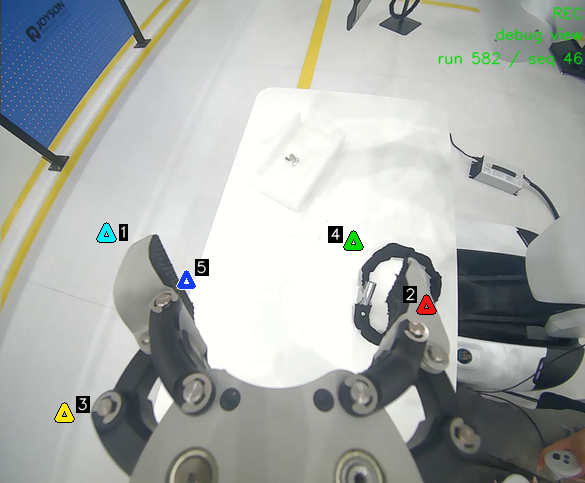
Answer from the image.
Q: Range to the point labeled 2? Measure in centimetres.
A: 9.3 centimetres.
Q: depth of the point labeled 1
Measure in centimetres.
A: 131.2 centimetres.
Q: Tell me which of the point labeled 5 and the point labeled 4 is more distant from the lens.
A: The point labeled 5.
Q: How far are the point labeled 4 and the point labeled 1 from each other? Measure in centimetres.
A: 147.9 centimetres.
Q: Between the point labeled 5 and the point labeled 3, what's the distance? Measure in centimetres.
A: 88.9 centimetres.
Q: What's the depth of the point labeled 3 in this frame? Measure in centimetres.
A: 96.4 centimetres.
